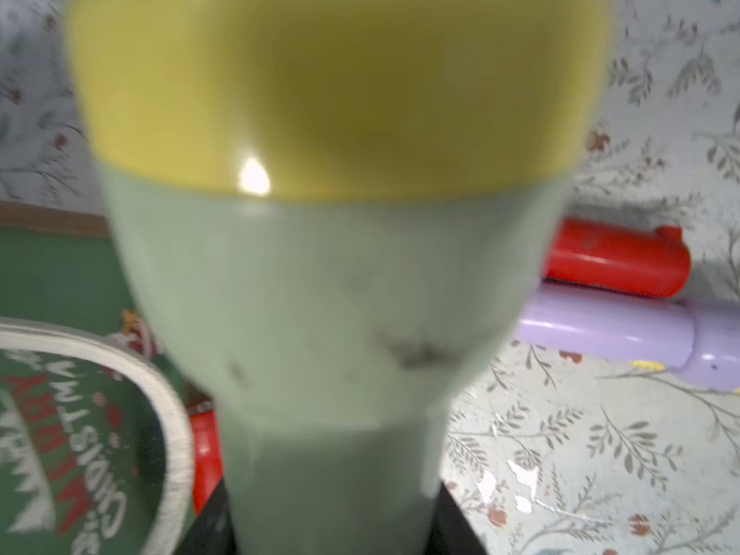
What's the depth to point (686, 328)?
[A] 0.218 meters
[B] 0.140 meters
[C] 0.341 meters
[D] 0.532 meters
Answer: [A]
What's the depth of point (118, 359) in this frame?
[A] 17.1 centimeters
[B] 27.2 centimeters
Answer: [A]
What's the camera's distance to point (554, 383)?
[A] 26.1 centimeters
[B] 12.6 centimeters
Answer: [A]
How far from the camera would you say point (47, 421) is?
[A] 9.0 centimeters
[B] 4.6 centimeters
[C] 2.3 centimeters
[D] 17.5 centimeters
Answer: [D]
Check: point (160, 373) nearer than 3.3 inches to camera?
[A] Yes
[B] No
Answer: [B]
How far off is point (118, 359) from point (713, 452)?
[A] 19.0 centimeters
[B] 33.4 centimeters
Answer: [B]
